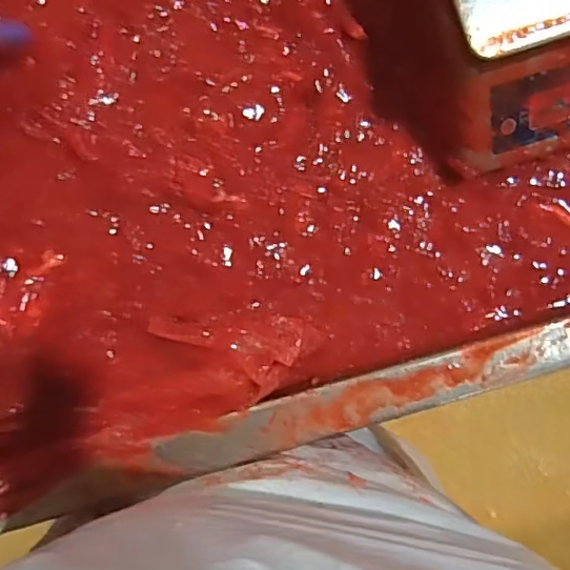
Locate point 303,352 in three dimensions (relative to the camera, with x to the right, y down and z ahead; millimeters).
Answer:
(16, 50, 465)

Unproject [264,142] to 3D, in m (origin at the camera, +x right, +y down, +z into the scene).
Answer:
(-0.015, -0.115, 0.465)

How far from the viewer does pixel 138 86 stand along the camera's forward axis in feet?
1.503

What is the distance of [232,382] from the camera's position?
1.500 ft

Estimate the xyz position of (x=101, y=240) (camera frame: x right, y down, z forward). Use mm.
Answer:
(-136, -36, 463)

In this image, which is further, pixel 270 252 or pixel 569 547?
pixel 569 547

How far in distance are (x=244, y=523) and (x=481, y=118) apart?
0.321 m

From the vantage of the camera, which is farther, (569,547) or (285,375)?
(569,547)

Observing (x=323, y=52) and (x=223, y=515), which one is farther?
(x=323, y=52)

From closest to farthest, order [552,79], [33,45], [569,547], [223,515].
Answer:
1. [223,515]
2. [552,79]
3. [33,45]
4. [569,547]

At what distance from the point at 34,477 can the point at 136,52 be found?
0.329 metres

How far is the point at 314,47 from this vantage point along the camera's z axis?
1.527 ft

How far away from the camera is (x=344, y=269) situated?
1.575 ft

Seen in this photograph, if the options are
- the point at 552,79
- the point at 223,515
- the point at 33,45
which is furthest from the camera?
the point at 33,45

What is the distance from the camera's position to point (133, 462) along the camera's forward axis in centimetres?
47.5

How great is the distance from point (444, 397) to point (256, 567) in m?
0.268

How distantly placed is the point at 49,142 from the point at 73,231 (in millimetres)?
69

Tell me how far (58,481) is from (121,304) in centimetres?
13.6

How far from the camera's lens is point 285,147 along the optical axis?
0.470 m

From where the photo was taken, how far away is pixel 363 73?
0.473 metres

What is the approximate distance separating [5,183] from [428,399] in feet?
1.175

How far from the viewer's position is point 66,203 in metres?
0.459

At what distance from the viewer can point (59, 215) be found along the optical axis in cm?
46.0
